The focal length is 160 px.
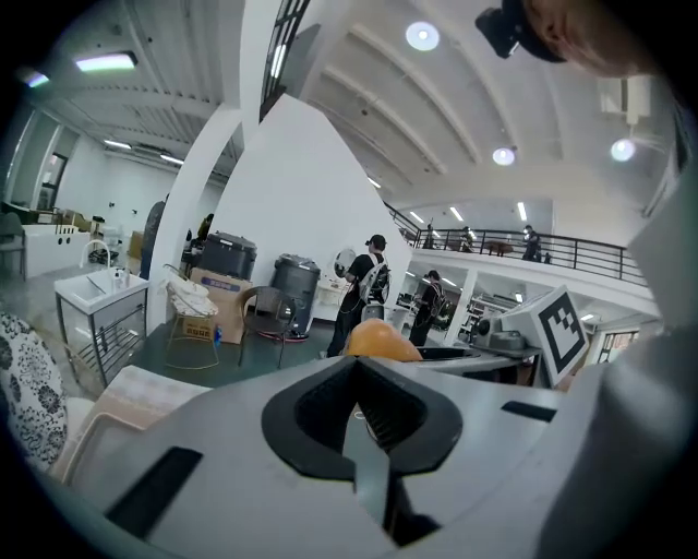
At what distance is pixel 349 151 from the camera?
2.524 m

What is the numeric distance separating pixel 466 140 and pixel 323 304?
6.167 m

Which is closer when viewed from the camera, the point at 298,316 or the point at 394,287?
the point at 298,316

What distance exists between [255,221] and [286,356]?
72.29 inches

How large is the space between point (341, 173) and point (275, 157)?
1110 mm

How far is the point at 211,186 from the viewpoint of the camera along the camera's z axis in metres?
3.340

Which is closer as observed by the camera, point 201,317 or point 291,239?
point 201,317

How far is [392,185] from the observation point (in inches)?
283.61

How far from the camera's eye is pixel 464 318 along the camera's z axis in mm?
3941

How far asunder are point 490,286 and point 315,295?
7.611 metres

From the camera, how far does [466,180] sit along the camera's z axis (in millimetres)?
4670

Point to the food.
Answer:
[382,340]

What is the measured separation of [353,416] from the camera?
111.6cm

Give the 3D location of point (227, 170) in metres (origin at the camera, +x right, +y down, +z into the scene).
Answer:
(-2.982, -2.554, 2.974)

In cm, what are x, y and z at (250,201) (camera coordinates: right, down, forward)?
(-142.4, -106.5, 197.5)

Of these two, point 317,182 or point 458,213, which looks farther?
point 458,213

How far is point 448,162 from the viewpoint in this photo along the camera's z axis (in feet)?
15.694

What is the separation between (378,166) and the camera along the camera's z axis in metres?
6.238
